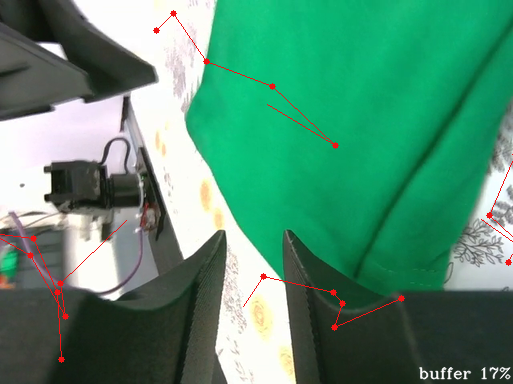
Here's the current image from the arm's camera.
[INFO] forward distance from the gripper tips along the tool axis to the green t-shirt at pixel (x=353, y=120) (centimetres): 4.8
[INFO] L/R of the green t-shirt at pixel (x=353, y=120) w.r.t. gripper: right
